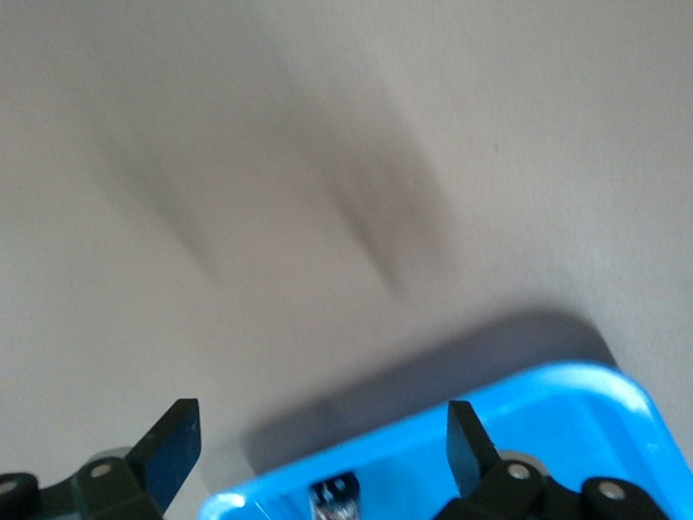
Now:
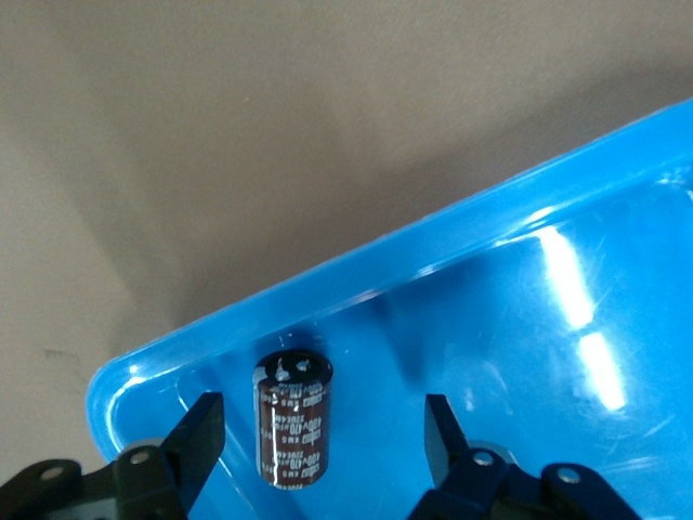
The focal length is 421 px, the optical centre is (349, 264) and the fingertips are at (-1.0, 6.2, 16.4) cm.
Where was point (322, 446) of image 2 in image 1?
out of view
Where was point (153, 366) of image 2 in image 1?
[244, 498]
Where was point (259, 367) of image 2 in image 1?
[311, 490]
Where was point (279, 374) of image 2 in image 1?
[326, 494]
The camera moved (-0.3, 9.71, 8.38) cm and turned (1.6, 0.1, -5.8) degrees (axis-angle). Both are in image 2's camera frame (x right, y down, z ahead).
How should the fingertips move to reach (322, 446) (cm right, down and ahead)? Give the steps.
Match in image 1: out of view, so can't triangulate
Depth by eye ≈ 16.1 cm
Right of the camera = (x − centre x) × depth ÷ focal length = (322 − 349) × 16.1 ÷ 421 = -1.0 cm
Down from the camera = (y − centre y) × depth ÷ focal length = (446 − 264) × 16.1 ÷ 421 = 7.0 cm
From the fingertips = (right, down, depth) − fingertips = (-1.0, 7.0, 16.1) − (-1.0, 6.2, 16.4) = (0.0, 0.8, -0.3) cm
Between the fingers? yes
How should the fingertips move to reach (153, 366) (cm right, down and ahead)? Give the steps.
Match in image 1: (244, 498)
Lens distortion: small
Corrected for the turn = (244, 498) rotated by (-1.6, -0.1, 5.8) degrees = (217, 502)
Shift in y = 502 − 366 = 136 px
Pixels from centre = 502 − 264 = 238 px
Depth = (focal length × move down − pixels from centre × move ahead) ÷ shift = (421 × 9.71 − 238 × 8.38) ÷ 136 = (4087.91 − 1994.44) ÷ 136 = 2093.47 ÷ 136 = 15.4 cm
Right of the camera = (x − centre x) × depth ÷ focal length = (153 − 349) × 15.4 ÷ 421 = -7.2 cm
Down from the camera = (y − centre y) × depth ÷ focal length = (366 − 264) × 15.4 ÷ 421 = 3.7 cm
From the fingertips = (right, down, depth) − fingertips = (-7.2, 3.7, 15.4) − (-1.0, 6.2, 16.4) = (-6.2, -2.5, -1.0) cm
Between the fingers? no
